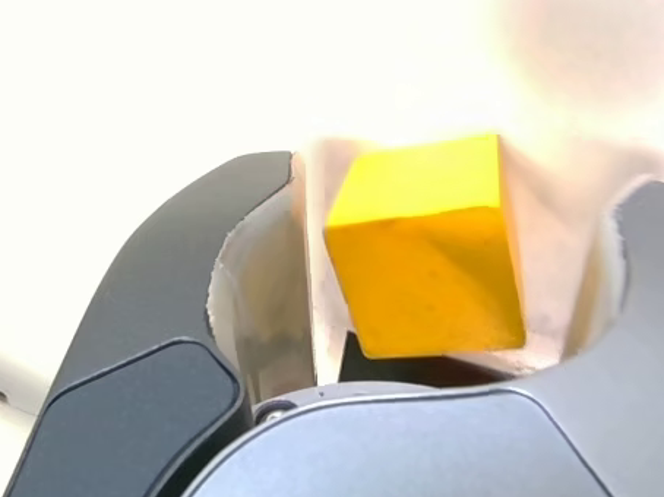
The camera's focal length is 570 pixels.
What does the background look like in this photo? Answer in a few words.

A bright, whitish surface

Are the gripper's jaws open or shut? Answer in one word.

Open

Please tell me the depth of the yellow cube at pixel (x=429, y=243) as seen from the camera. Measure in inches. A rough figure will do.

The depth is 5 inches.

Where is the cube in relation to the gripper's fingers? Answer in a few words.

Between the two fingers

Could you work out the distance between the yellow cube at pixel (x=429, y=243) and the surface at (x=272, y=28), in inches? A rough figure will do.

Around 3 inches, point to point.

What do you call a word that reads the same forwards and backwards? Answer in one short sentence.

It is called a palindrome.

